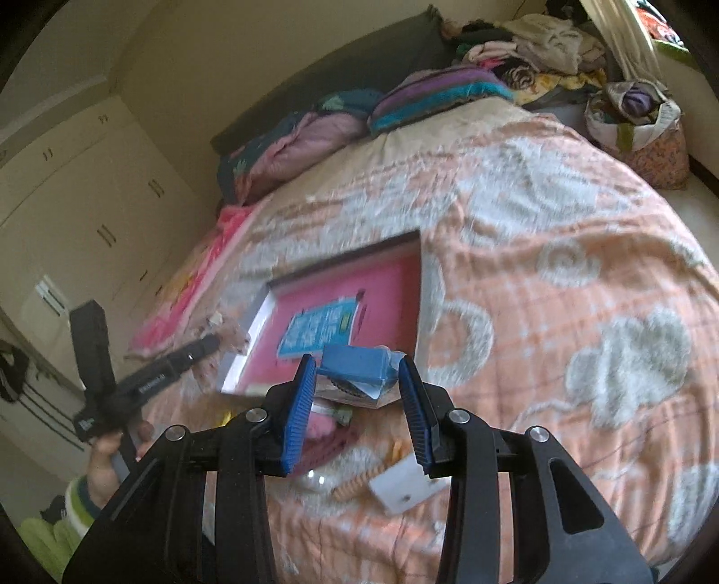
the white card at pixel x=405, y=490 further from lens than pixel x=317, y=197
No
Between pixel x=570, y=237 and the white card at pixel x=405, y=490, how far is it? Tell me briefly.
Around 11.8 inches, point to point.
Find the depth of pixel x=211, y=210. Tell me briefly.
Looks like 107.7 inches.
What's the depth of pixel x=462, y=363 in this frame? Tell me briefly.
Roughly 9.2 inches.
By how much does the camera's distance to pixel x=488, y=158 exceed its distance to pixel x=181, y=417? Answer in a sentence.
I'd say 2.6 inches.
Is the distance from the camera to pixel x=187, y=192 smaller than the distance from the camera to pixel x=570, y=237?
No
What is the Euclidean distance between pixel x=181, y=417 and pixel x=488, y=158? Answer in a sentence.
It's about 31.3 inches.
